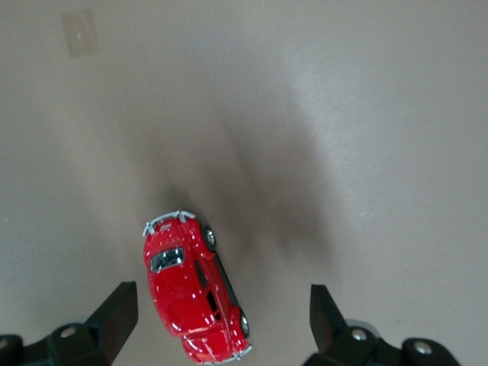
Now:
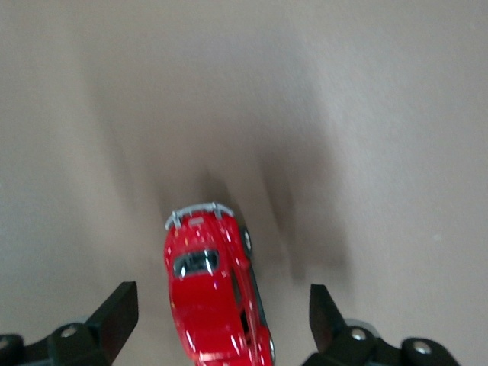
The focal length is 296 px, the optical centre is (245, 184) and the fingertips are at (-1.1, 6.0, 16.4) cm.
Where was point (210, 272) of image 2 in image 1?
[180, 265]
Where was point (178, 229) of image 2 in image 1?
[152, 235]
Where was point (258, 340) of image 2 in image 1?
[229, 316]
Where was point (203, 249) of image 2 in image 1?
[173, 248]
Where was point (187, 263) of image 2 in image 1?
[162, 260]
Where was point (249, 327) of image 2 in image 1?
[217, 305]
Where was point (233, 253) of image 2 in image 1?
[197, 248]
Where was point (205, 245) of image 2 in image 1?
[175, 245]
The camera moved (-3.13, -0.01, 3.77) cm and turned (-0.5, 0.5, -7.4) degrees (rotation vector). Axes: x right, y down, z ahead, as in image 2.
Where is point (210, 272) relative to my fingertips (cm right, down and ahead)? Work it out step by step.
Match in image 1: (180, 265)
Lens distortion: small
Corrected for the turn = (180, 265) rotated by (0.5, -0.5, 7.4) degrees = (168, 253)
Disparity in x = 168 - 210 = -42 px
Pixels from centre = 168 - 245 = -77 px
Depth = (focal length × move right - pixels from centre × move ahead) / disparity = (296 × (-3.13) - (-77) × 3.77) / (-42) = (-926.48 - (-290.29)) / (-42) = -636.19 / (-42) = 15.1 cm
Right of the camera = (x - centre x) × depth / focal length = (210 - 245) × 15.1 / 296 = -1.8 cm
Down from the camera = (y - centre y) × depth / focal length = (272 - 184) × 15.1 / 296 = 4.5 cm
Offset = (right, down, depth) - fingertips = (-1.8, 4.5, 15.1) - (-1.1, 6.0, 16.4) = (-0.7, -1.5, -1.3) cm
Would closing now pinch that exact spot? maybe
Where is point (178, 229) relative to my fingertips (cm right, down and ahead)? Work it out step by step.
Match in image 1: (152, 235)
Lens distortion: small
Corrected for the turn = (152, 235) rotated by (0.5, -0.5, 7.4) degrees = (144, 220)
Disparity in x = 144 - 178 = -34 px
Pixels from centre = 144 - 245 = -101 px
Depth = (focal length × move right - pixels from centre × move ahead) / disparity = (296 × (-3.13) - (-101) × 3.77) / (-34) = (-926.48 - (-380.77)) / (-34) = -545.71 / (-34) = 16.1 cm
Right of the camera = (x - centre x) × depth / focal length = (178 - 245) × 16.1 / 296 = -3.6 cm
Down from the camera = (y - centre y) × depth / focal length = (229 - 184) × 16.1 / 296 = 2.4 cm
Offset = (right, down, depth) - fingertips = (-3.6, 2.4, 16.1) - (-1.1, 6.0, 16.4) = (-2.5, -3.6, -0.3) cm
Would closing now pinch that exact spot? no
